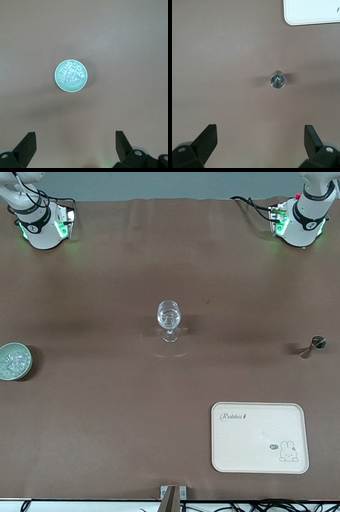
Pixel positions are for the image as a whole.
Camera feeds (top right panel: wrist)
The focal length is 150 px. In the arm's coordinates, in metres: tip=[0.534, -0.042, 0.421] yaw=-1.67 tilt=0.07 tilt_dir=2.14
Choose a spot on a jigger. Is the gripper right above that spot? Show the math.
Jigger: at (277, 79)
Going straight down, the gripper lands at: (271, 84)
Offset right in the image ≈ 0.019 m
Offset up in the image ≈ 0.014 m
Image right, in the arm's axes = (cos(yaw), sin(yaw)) = (cos(-1.67), sin(-1.67)) = (-0.099, -0.995)
Image up, in the arm's axes = (-sin(yaw), cos(yaw)) = (0.995, -0.099)
Move = offset right · image right + offset up · image up = 0.019 · (-0.099, -0.995) + 0.014 · (0.995, -0.099) = (0.012, -0.020) m
Goal = tip + move = (0.534, -0.042) + (0.012, -0.020) = (0.546, -0.062) m
Distance to move = √(0.012² + (-0.020)²) = 0.023 m
Lined up (within 0.02 m)? 0.023 ≥ 0.02, so no
